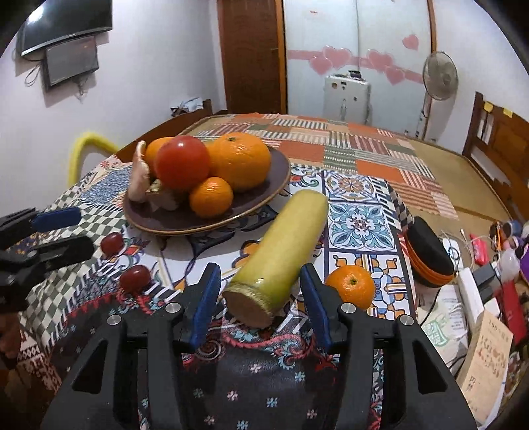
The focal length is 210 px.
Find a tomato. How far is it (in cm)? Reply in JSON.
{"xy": [181, 162], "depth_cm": 14.4}
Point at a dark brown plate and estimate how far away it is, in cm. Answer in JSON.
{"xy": [264, 185], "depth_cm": 20.1}
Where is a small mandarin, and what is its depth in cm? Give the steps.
Pixel: (211, 197)
Edge pixels: (195, 213), (228, 183)
Apparent span = √((228 - 195)² + (213 - 183)²) = 45 px
Actual span ≈ 3.7 cm
Distance = focal length × actual span / apparent span = 210 × 3.7 / 45 = 17.3 cm
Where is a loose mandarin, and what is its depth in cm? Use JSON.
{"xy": [350, 286], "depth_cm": 10.5}
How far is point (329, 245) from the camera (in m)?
0.164
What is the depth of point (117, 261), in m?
0.159
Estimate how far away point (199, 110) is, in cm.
116.8
